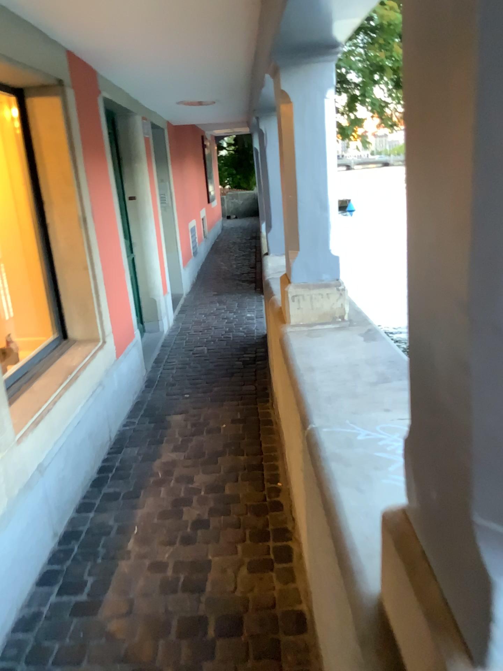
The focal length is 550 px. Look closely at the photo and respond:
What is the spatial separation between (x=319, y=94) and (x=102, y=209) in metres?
1.61

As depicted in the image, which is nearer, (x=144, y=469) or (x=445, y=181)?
(x=445, y=181)

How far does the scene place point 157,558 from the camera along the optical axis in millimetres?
2109

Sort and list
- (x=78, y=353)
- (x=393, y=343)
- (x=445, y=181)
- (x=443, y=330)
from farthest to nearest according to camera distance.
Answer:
1. (x=78, y=353)
2. (x=393, y=343)
3. (x=443, y=330)
4. (x=445, y=181)

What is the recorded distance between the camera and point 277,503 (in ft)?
7.93

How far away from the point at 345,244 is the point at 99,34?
5.10 feet

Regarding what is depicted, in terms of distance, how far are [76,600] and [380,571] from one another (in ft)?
4.63

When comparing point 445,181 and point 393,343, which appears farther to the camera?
point 393,343

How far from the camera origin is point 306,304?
247cm

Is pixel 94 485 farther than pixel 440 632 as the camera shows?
Yes

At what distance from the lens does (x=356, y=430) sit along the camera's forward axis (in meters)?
1.48

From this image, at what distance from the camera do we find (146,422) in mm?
3338

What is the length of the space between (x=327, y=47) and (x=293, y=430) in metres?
1.39

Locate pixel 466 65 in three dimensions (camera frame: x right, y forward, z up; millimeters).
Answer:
(183, 470, 222)

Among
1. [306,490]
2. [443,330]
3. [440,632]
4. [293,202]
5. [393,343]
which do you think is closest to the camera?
[443,330]

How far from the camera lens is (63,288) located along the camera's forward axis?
10.2 ft

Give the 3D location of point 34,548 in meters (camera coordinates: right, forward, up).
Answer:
(-0.79, 2.04, -0.81)

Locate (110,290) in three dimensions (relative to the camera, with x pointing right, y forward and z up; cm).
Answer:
(-85, 335, 22)

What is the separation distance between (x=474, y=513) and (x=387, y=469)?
751 mm

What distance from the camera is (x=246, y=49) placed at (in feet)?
10.1

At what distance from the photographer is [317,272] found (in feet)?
8.07

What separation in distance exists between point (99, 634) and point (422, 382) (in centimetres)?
158

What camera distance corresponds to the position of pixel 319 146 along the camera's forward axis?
7.56 feet
